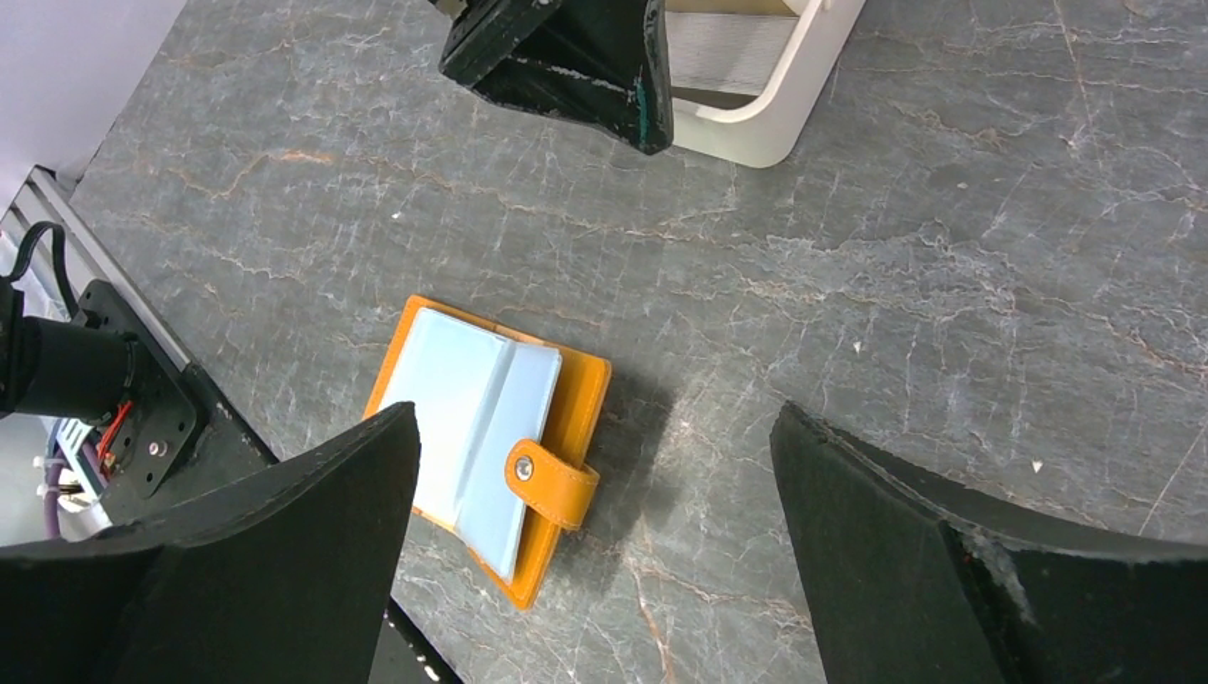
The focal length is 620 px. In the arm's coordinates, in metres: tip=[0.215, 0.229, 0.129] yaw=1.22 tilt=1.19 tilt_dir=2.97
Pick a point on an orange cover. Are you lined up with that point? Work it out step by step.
Orange cover: at (584, 374)
Where the gripper would land if lowered straight down: (718, 454)
Offset right in the image ≈ -0.043 m
Offset up in the image ≈ 0.030 m
Image right, in the arm's axes = (cos(yaw), sin(yaw)) = (cos(1.22), sin(1.22)) = (0.344, 0.939)
Image up, in the arm's axes = (-sin(yaw), cos(yaw)) = (-0.939, 0.344)
Move = offset right * image right + offset up * image up = -0.043 * (0.344, 0.939) + 0.030 * (-0.939, 0.344) = (-0.043, -0.030) m
Target = tip + move = (0.215, 0.229) + (-0.043, -0.030) = (0.172, 0.199) m
Length of the move = sqrt((-0.043)^2 + (-0.030)^2) = 0.052 m
Lined up (within 0.02 m)? 0.052 >= 0.02, so no
